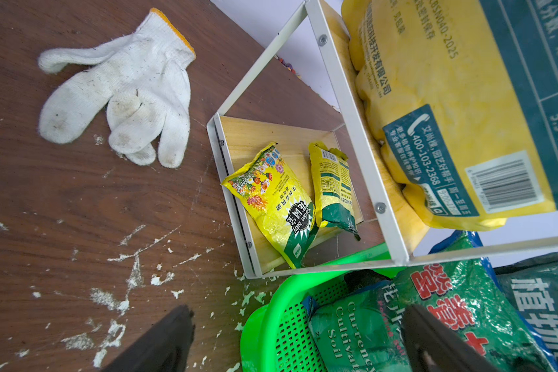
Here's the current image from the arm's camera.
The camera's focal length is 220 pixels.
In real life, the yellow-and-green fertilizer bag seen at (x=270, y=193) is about 0.14 meters long.
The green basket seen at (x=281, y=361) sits 0.28 meters from the camera.
